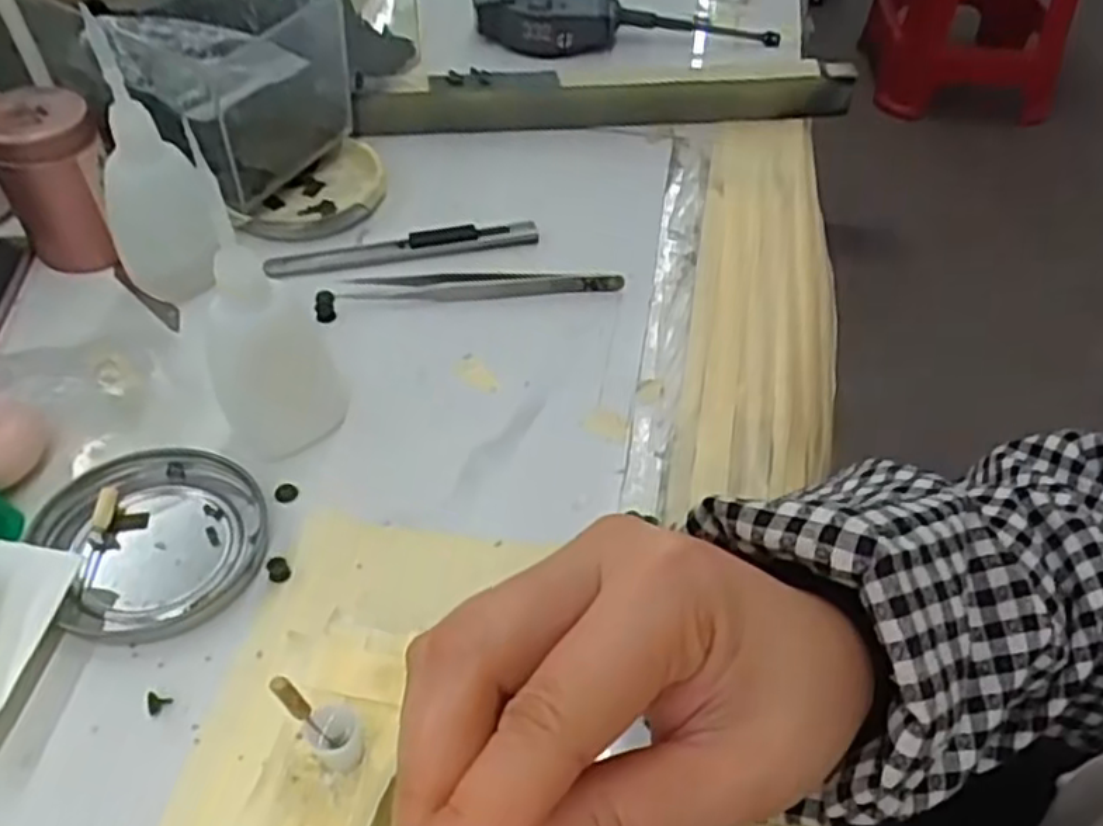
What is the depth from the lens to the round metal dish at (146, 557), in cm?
32.6
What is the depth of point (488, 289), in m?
0.405
